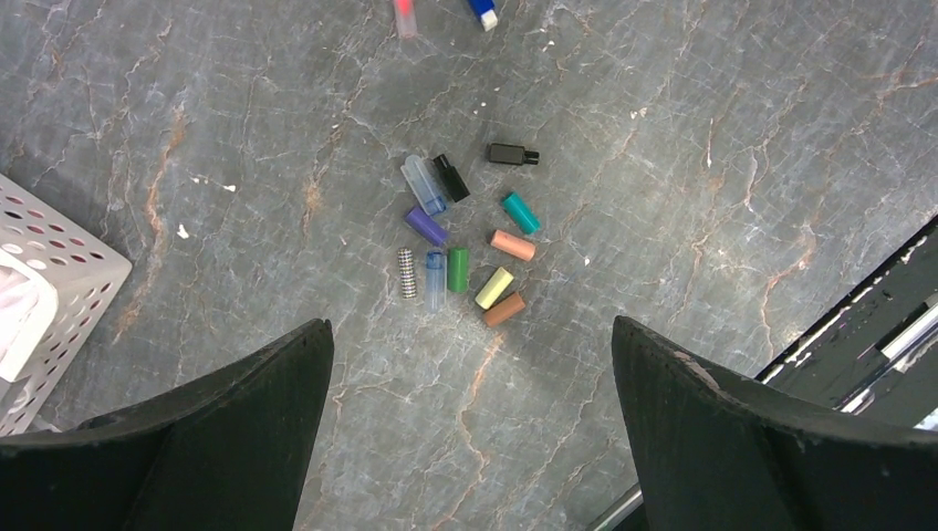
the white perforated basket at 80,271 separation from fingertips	278 mm
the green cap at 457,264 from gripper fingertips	190 mm
